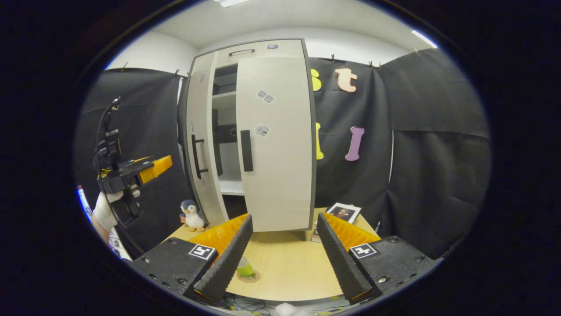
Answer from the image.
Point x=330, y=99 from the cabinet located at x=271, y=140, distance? Straight line: 76.3 cm.
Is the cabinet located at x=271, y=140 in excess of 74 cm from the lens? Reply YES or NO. NO
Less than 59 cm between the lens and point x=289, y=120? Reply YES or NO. YES
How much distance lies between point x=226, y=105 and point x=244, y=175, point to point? Close to 44.9 cm.
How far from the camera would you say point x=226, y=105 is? It's 63.6 cm away.
